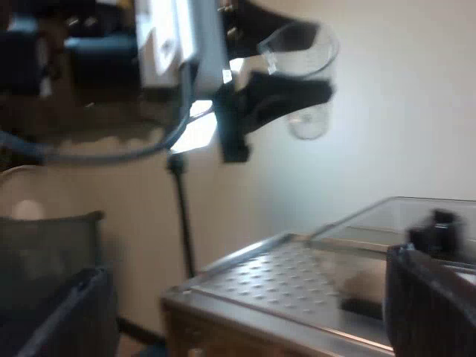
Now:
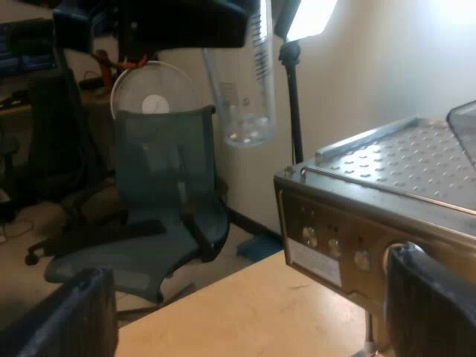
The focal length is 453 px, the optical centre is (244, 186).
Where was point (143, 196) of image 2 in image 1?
[18, 311]
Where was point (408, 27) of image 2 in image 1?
[283, 144]
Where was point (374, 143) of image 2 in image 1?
[253, 258]
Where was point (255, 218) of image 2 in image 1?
[146, 326]
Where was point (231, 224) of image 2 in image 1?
[122, 334]
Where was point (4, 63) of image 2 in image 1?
out of view
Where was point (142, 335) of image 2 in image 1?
out of view
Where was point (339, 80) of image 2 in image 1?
[227, 188]
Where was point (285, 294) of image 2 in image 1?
out of view
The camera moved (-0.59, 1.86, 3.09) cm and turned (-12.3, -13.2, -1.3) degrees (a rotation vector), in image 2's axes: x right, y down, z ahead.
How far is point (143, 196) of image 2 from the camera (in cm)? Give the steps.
Match in image 1: (18, 311)
Lens distortion: small
With the camera's turn undone = (18, 311) rotated by (12.3, 13.2, 1.3) degrees = (141, 201)
Parallax in y = 201 - 196 = 5 px, too small to triangulate
Estimated depth ≈ 177.3 cm
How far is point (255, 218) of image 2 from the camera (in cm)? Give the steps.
Match in image 1: (146, 326)
Lens distortion: small
With the camera's turn undone = (146, 326) rotated by (12.3, 13.2, 1.3) degrees = (252, 221)
Parallax in x = 252 - 255 = -3 px, too small to triangulate
Estimated depth ≈ 238.5 cm
